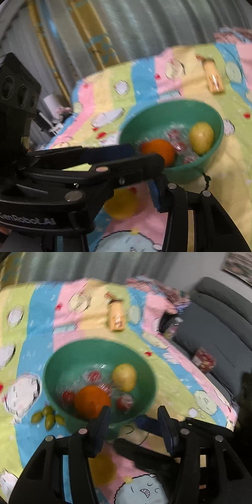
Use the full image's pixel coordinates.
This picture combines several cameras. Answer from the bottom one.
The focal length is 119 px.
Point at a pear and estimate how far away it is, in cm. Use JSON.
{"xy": [124, 377], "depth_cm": 24.7}
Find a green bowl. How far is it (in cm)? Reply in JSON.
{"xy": [58, 360], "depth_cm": 19.3}
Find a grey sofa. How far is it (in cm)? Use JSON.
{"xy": [222, 339], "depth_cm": 58.1}
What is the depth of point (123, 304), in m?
0.441
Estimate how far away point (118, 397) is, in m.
0.246
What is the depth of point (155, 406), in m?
0.272
